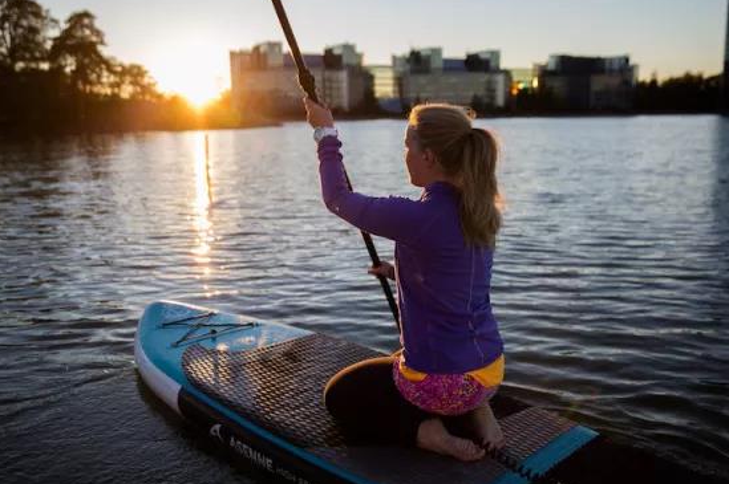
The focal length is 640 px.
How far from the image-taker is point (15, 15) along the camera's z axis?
75.1 m

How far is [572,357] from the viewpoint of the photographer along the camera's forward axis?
7109 mm

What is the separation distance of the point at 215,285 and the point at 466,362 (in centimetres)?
787

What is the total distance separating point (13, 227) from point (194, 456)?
44.6ft

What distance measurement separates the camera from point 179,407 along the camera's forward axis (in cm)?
547

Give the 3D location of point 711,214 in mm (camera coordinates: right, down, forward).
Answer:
(9146, -737, 16600)

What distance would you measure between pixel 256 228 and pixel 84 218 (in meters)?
5.41

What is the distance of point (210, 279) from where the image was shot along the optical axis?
11.2 metres

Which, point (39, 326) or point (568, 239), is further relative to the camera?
point (568, 239)

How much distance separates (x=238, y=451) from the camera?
4817 millimetres

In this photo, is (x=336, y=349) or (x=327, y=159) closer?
(x=327, y=159)

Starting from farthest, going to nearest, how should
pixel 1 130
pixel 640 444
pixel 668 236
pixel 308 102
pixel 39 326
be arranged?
1. pixel 1 130
2. pixel 668 236
3. pixel 39 326
4. pixel 640 444
5. pixel 308 102

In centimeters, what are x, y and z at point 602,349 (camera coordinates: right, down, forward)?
(276, 125, 732)

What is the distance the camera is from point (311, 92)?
4322mm

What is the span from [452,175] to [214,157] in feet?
150

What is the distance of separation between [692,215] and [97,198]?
18.8 m

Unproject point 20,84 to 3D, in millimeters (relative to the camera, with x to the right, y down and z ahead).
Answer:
(-41182, -18934, 77195)

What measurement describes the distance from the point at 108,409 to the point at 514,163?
33278mm

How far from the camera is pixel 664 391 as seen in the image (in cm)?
619

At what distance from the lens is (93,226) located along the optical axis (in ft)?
54.7

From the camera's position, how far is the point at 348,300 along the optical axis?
9.62 meters

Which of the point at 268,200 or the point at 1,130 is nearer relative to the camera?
the point at 268,200

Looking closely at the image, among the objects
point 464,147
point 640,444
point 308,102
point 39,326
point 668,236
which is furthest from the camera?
point 668,236
